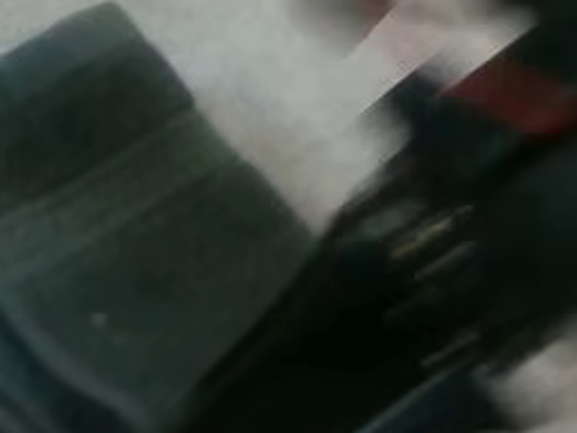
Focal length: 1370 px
i need the depth for the spot at column 57, row 138
(in mm)
447 mm
i need the depth for the spot at column 420, row 46
(in mm)
590 mm
i need the depth for the spot at column 312, row 52
(in mm)
558 mm
i need the depth for the spot at column 120, row 380
(in mm)
402 mm
i need the depth for the spot at column 122, row 215
(in mm)
441 mm
i need the depth for the spot at column 400, row 235
(in mm)
328 mm
Work out how far the spot at column 73, row 28 is from the camera's viewpoint. (in mm)
480 mm
Give the 3D distance separating the spot at column 73, row 28 and the spot at column 312, row 52. (in mm)
115 mm
